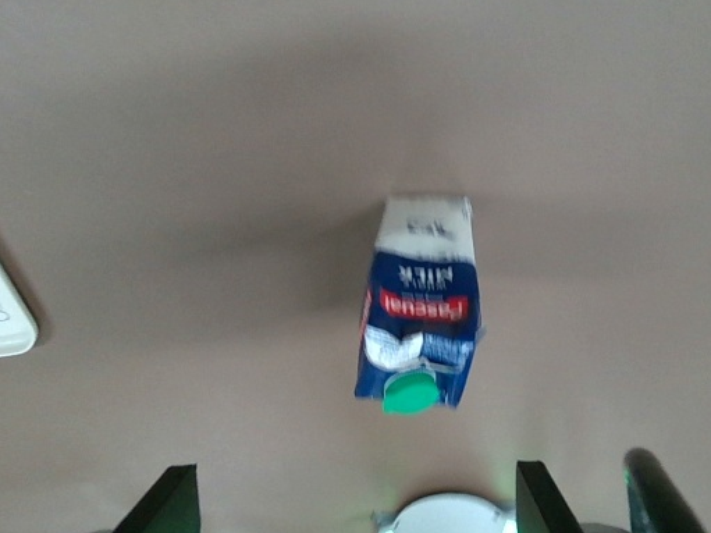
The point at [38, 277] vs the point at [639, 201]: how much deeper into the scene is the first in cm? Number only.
10.2
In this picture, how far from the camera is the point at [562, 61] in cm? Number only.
40.4
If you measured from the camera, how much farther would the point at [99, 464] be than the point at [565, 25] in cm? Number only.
29.4
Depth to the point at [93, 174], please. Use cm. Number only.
49.1
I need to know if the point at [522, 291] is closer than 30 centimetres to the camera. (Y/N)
N
